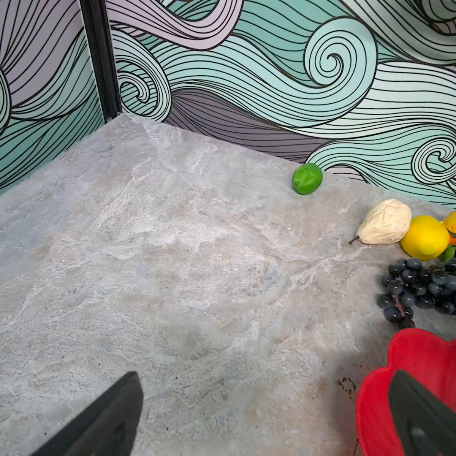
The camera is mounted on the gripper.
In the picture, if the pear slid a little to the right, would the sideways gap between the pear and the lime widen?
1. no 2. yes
2
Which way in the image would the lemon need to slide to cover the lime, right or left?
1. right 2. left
2
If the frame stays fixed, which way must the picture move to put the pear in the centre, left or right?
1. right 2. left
2
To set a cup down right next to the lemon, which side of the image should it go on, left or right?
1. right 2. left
1
